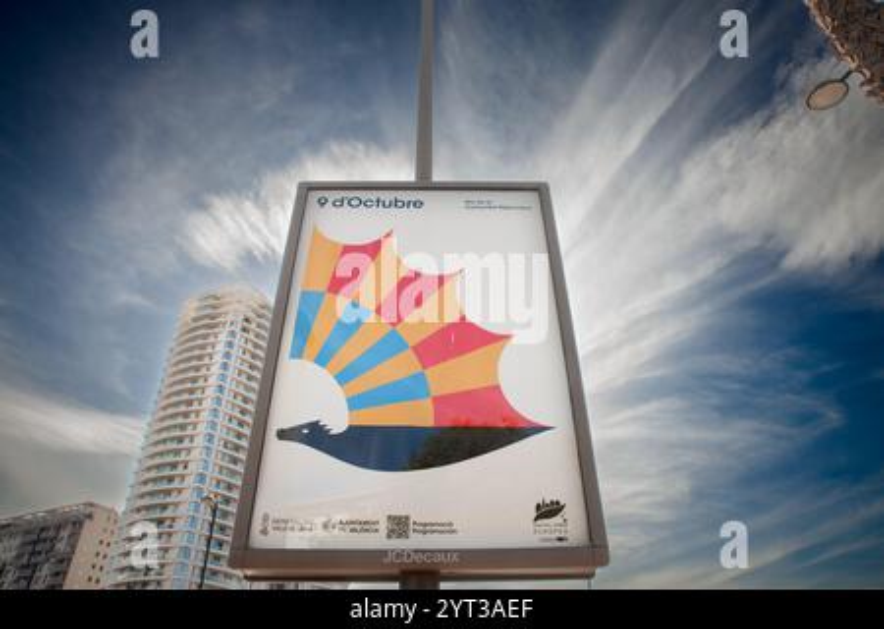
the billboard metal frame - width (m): 1.55
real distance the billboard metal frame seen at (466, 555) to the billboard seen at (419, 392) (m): 0.87
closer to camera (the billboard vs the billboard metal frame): billboard metal frame
